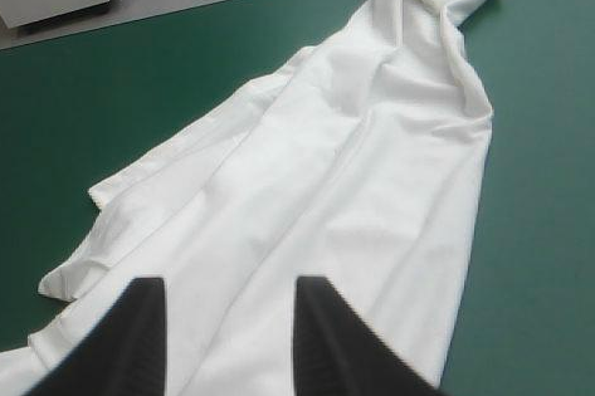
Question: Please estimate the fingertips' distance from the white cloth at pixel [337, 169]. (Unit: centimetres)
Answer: 32.4 centimetres.

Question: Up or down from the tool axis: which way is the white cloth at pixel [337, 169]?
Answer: Down.

